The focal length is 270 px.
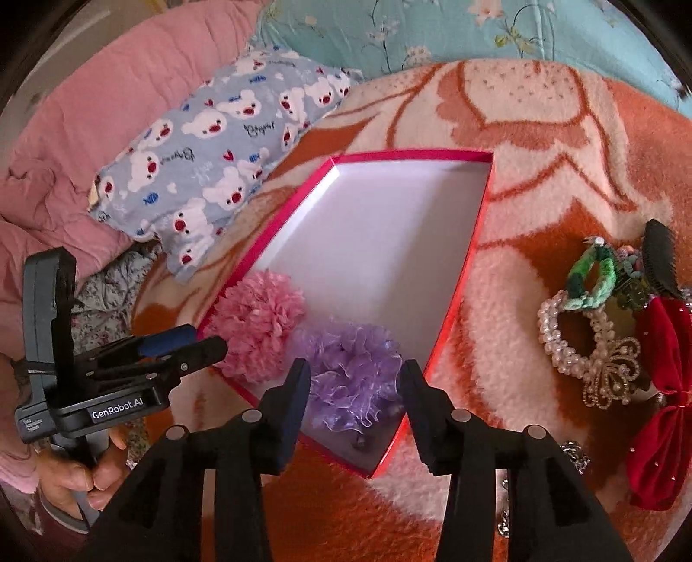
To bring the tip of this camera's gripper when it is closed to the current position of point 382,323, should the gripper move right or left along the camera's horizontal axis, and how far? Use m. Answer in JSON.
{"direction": "right", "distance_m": 0.021}

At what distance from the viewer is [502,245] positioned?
186 millimetres

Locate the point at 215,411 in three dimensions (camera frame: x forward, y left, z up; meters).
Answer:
(0.194, 0.118, -0.100)

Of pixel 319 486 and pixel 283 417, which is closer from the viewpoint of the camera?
pixel 283 417

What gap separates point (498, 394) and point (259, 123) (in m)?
0.489

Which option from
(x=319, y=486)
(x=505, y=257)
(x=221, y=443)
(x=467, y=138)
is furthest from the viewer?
(x=467, y=138)

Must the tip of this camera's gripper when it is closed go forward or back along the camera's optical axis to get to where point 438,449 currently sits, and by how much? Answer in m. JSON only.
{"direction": "back", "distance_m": 0.061}

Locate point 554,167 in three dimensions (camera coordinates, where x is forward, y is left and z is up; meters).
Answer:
(0.199, -0.217, 0.138)

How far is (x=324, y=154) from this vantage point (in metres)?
0.392

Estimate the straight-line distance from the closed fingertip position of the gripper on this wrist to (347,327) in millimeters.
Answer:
39

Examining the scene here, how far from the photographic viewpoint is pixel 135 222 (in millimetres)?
331

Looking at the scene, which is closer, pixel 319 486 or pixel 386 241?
pixel 319 486

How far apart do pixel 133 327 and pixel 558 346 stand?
63.4 centimetres

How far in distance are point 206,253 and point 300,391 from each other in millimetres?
377

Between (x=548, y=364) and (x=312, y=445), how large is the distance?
0.502 ft

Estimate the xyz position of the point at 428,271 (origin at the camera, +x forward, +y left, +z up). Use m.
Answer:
(0.198, -0.059, 0.020)

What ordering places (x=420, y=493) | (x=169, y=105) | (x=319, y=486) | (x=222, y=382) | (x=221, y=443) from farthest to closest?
1. (x=169, y=105)
2. (x=222, y=382)
3. (x=319, y=486)
4. (x=420, y=493)
5. (x=221, y=443)

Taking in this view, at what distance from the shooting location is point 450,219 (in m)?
0.216

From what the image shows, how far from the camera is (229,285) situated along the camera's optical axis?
256 millimetres

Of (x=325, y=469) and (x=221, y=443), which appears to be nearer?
(x=221, y=443)

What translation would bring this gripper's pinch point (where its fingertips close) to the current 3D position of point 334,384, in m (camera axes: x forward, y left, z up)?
(0.018, 0.011, -0.013)

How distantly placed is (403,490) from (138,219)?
0.503m

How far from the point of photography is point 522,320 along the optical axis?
0.498ft

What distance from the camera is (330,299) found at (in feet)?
0.733

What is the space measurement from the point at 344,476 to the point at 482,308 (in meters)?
0.145

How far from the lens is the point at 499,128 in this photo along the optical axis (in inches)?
9.93

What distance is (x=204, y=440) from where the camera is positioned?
0.066 meters
